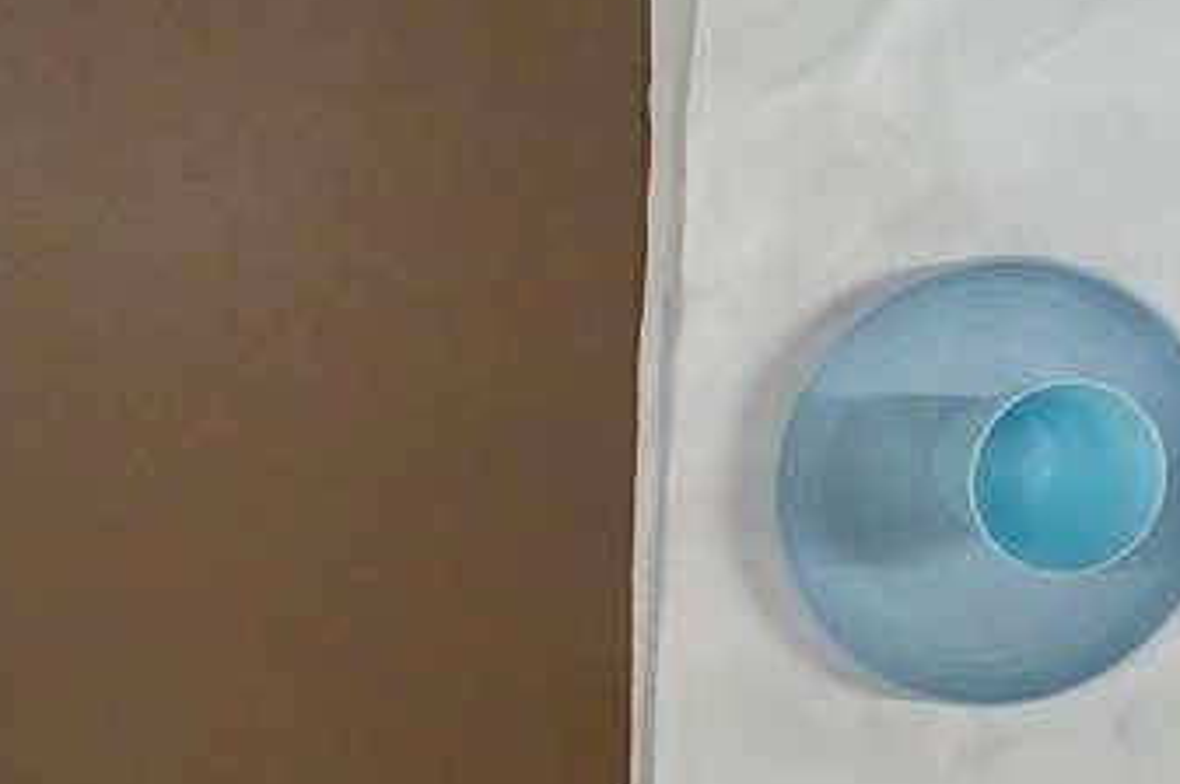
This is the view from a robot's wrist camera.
The plate at (919, 600) vs the cup: smaller in real life is the cup.
The cup is the target; the vertical direction the plate at (919, 600) needs to travel in the image is up.
